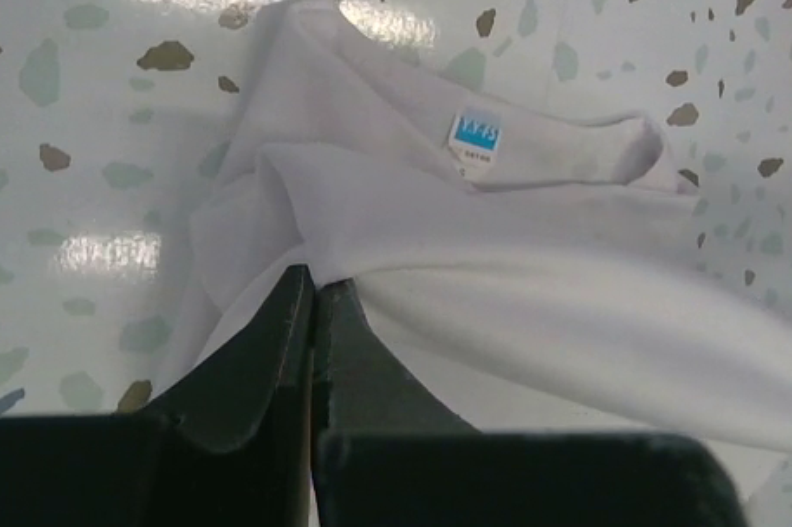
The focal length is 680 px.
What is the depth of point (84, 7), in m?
0.225
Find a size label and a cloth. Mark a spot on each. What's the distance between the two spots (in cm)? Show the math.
Size label: at (477, 129), depth ≈ 29.3 cm
Cloth: at (524, 279), depth ≈ 16.7 cm
Gap across the image ≈ 4.6 cm
Depth gap = 29.3 − 16.7 = 12.6 cm
Distance = √(gap across the image² + depth gap²) = √(4.6² + 12.6²) = 13.4 cm
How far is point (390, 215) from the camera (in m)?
0.148
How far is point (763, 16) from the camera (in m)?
0.344
